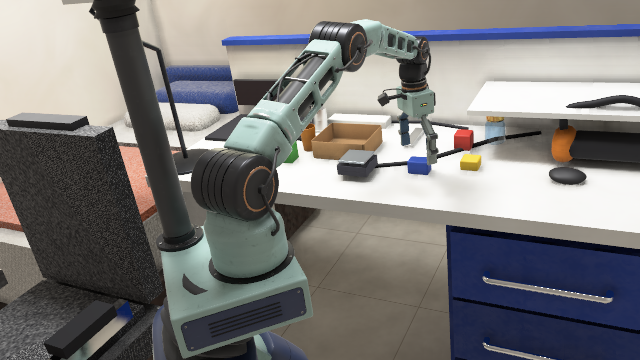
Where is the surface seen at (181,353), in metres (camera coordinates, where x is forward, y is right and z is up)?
(0.878, -0.217, -0.272)

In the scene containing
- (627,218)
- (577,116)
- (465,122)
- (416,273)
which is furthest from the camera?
(416,273)

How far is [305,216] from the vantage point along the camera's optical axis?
283.9 centimetres

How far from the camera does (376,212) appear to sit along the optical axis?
147.2cm

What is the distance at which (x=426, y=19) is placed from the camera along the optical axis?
93.58 inches

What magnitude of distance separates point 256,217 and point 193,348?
227 millimetres

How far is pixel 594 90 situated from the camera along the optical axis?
61.47 inches

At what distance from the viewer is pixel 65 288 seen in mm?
1607

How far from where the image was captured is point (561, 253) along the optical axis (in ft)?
4.363

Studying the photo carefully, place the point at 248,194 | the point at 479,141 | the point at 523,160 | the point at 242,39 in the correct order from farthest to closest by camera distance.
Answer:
the point at 242,39
the point at 479,141
the point at 523,160
the point at 248,194

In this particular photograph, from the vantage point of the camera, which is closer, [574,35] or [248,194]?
[248,194]

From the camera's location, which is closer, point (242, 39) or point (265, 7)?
point (242, 39)

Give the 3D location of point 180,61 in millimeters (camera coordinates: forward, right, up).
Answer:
(3076, -765, 650)

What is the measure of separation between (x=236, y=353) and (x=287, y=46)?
1.330 metres

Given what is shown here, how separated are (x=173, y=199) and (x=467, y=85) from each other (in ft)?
3.690

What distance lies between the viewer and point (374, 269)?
2478 millimetres

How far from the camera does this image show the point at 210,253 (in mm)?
1004

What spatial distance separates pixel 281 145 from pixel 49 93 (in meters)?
1.965

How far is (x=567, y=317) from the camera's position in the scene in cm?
141.8

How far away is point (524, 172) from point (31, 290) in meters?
1.427

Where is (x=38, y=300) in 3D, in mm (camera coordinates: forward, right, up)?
(1570, -788, -337)

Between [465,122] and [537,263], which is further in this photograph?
[465,122]

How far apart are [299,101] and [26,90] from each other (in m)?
1.903
